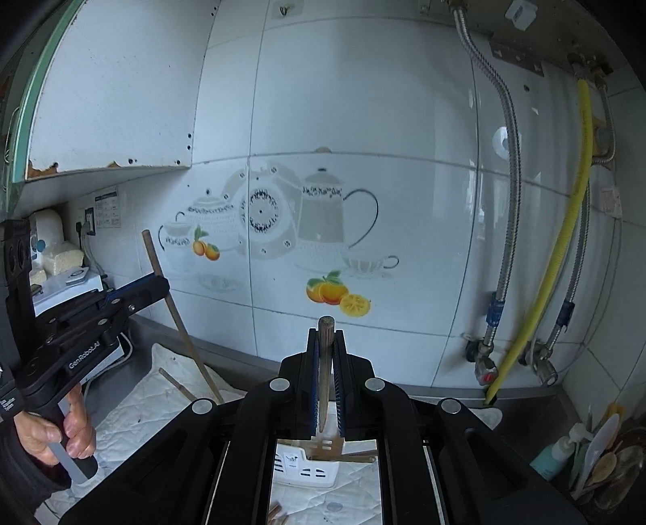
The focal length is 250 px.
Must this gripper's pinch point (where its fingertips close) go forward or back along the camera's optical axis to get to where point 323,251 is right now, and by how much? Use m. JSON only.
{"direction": "forward", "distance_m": 0.227}

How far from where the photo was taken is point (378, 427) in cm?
6.6

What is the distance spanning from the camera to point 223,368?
46.2 cm

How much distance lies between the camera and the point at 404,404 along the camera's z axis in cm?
6.8

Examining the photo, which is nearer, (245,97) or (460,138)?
(460,138)

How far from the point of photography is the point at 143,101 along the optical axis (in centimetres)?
22.4

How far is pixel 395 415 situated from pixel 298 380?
0.121ft

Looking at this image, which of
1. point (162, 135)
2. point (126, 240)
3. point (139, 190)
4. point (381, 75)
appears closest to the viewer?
point (381, 75)

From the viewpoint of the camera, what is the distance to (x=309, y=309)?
1.286 feet

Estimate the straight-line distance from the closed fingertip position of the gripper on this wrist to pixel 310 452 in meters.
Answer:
0.227

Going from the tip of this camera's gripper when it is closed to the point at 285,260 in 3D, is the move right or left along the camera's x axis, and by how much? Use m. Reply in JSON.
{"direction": "left", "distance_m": 0.057}

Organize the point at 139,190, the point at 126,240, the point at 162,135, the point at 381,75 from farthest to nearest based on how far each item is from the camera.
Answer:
the point at 126,240
the point at 139,190
the point at 162,135
the point at 381,75

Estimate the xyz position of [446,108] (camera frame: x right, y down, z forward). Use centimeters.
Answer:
(16.8, -22.4, 24.8)

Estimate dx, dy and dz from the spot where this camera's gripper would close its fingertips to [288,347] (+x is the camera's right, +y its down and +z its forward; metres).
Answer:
(-0.062, 0.092, 0.300)

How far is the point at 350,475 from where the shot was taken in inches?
12.35

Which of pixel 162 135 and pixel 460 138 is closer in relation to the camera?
pixel 460 138

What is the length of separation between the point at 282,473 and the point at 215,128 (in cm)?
55.8

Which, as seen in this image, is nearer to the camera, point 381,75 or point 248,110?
point 381,75

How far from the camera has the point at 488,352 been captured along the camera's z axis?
0.293 meters

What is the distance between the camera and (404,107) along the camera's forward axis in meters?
0.264

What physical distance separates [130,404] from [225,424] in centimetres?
56.1

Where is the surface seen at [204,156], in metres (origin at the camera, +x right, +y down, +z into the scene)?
(-0.200, -0.201, 0.356)

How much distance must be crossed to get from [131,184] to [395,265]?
1.905 feet

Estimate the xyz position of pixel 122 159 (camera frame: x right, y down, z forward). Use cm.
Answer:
(-27.0, -15.6, 22.7)

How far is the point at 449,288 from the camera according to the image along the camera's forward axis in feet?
1.064

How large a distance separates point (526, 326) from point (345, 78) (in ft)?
1.489

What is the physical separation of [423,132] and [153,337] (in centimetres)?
72.1
